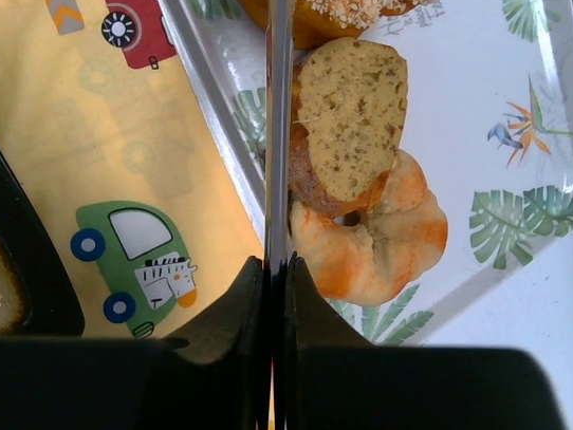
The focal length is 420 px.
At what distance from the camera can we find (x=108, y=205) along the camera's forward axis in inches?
9.55

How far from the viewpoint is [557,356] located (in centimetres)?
42.5

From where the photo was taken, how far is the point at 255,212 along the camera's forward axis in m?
0.277

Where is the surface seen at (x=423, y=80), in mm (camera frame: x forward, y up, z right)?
(306, 100, 102)

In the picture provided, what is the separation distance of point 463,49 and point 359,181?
16.7 centimetres

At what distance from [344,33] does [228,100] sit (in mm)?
81

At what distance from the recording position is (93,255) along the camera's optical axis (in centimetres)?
24.3

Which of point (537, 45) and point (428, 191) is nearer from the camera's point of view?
point (428, 191)

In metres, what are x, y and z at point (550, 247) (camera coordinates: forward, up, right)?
(0.368, -0.030, 0.240)

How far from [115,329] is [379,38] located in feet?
0.845

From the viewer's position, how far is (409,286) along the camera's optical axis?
33.0cm

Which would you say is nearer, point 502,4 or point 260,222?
point 260,222

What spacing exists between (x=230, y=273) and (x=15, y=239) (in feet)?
0.402

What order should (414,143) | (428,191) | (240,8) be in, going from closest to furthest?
(240,8), (428,191), (414,143)

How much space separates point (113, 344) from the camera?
0.034 m

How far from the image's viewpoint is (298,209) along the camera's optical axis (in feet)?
0.853

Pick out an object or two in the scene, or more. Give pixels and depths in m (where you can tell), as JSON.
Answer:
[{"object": "orange-white ring bread", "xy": [381, 240]}, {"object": "cut slice", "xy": [349, 118], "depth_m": 0.242}]

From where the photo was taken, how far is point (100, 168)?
239 mm
